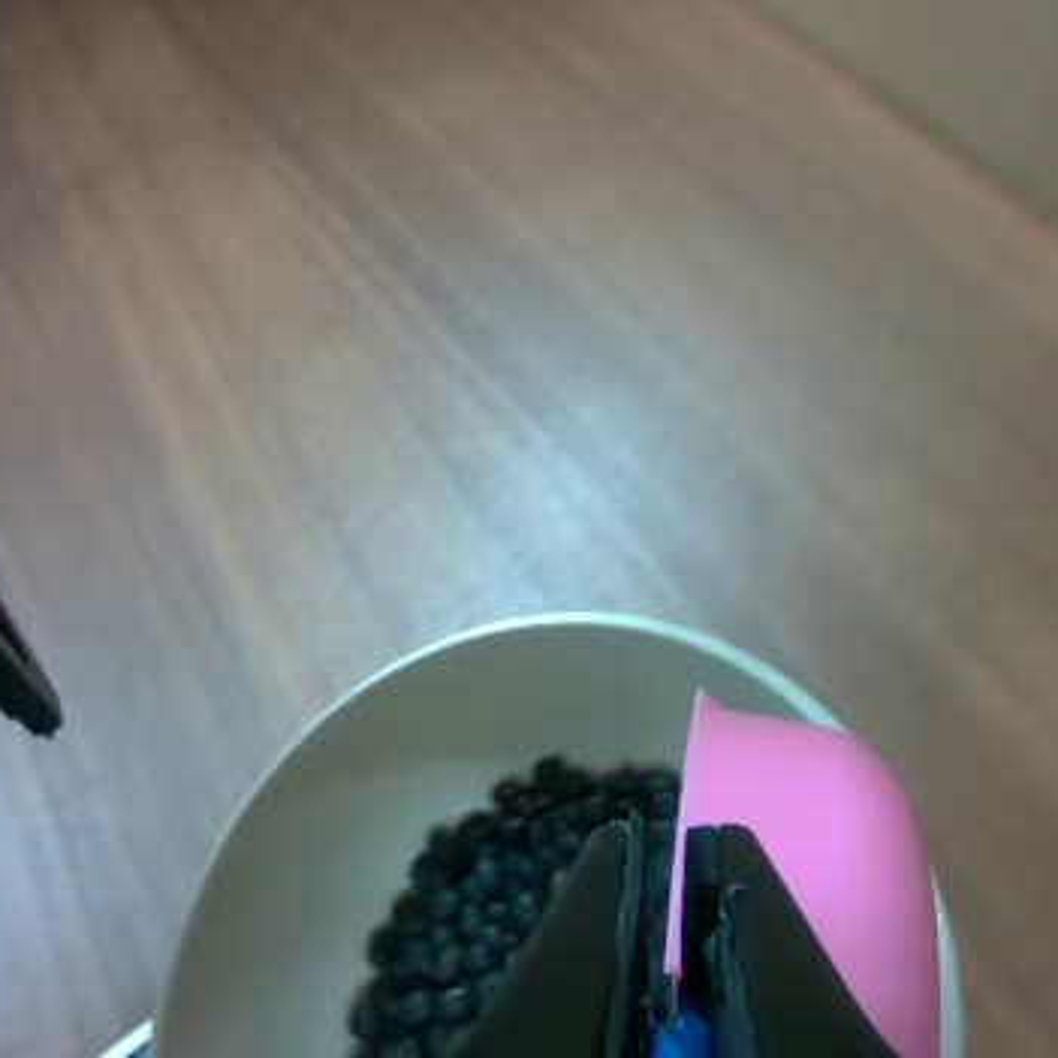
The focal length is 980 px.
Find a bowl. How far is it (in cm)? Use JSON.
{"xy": [562, 682], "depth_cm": 26.0}
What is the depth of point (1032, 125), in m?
0.417
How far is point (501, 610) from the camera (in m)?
0.362
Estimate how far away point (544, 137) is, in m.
0.501
